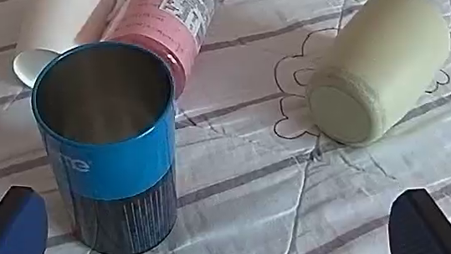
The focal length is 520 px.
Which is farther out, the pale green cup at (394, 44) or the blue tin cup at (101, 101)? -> the pale green cup
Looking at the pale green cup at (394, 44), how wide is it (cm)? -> around 7.0 centimeters
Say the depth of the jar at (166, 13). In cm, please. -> around 34.9 centimeters
